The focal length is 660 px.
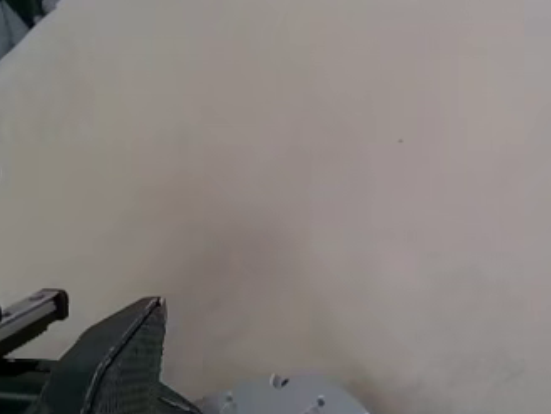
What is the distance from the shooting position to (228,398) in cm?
19.3

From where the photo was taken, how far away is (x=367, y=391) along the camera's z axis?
194mm

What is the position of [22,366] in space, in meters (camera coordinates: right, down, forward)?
(-0.070, 0.044, 0.186)

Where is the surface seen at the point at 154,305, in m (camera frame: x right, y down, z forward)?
(-0.019, 0.015, 0.103)

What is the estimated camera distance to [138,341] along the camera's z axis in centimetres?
9.0

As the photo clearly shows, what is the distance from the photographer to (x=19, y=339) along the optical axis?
0.663ft

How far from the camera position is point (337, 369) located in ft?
0.666

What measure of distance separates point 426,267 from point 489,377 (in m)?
0.044

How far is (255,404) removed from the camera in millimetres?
187

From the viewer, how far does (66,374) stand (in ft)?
0.260

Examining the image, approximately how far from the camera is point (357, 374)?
199 millimetres

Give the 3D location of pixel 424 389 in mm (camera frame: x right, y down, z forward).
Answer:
(42, 51, 184)

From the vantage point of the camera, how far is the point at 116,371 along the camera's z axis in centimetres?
8.1
